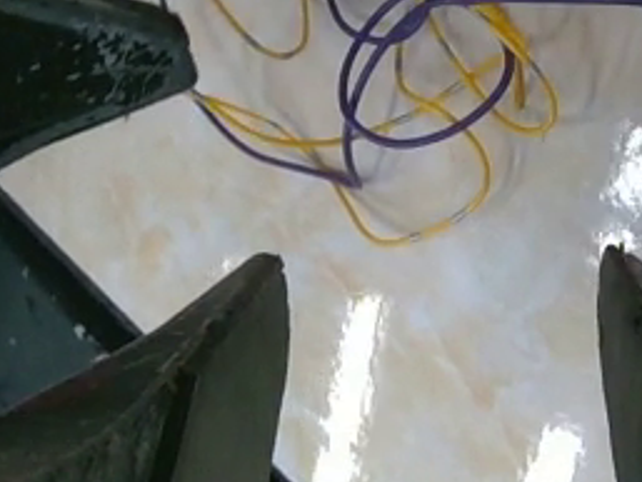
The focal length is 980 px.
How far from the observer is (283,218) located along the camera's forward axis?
0.847 feet

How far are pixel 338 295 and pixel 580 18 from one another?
3.94 inches

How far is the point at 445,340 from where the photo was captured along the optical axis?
0.22 metres

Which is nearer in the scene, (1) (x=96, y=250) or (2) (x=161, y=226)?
(2) (x=161, y=226)

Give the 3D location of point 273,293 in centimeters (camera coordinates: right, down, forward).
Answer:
(-0.6, 0.7, 13.4)

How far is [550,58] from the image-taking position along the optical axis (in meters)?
0.18

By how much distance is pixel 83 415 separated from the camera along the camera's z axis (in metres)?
0.09

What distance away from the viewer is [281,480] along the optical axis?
282 mm

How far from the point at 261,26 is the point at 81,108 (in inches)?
3.85

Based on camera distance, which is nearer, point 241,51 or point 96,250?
point 241,51

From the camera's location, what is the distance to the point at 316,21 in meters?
0.23

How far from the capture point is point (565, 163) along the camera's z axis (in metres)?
0.18

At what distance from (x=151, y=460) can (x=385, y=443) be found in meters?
0.16

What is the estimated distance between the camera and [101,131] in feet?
1.08

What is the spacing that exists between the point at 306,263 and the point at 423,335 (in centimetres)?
4.3

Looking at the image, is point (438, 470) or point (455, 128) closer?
point (455, 128)

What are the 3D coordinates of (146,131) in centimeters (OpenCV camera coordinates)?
(-5.2, -3.4, 30.7)

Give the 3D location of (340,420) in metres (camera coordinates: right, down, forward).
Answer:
(0.006, 0.045, 0.254)

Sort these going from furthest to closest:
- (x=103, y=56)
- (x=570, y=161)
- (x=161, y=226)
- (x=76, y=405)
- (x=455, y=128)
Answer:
(x=161, y=226)
(x=455, y=128)
(x=570, y=161)
(x=103, y=56)
(x=76, y=405)

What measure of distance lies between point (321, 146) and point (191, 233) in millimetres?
70

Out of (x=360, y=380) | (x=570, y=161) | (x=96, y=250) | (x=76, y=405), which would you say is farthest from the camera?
(x=96, y=250)

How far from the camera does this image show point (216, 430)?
0.10m

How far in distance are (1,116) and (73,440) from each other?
3.47 inches
